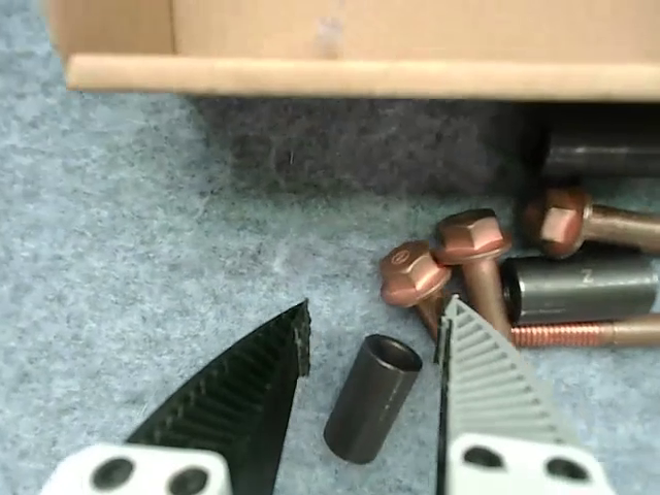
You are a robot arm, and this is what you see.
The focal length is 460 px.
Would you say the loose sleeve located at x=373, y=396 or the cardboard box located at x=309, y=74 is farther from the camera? The loose sleeve
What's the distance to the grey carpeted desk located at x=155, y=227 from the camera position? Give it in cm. 13.0 cm
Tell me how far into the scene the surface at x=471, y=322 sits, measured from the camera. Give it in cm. 11.6 cm
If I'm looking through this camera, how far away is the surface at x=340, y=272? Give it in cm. 13.3 cm
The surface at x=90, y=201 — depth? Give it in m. 0.128 m
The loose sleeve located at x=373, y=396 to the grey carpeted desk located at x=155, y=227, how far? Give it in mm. 76 mm
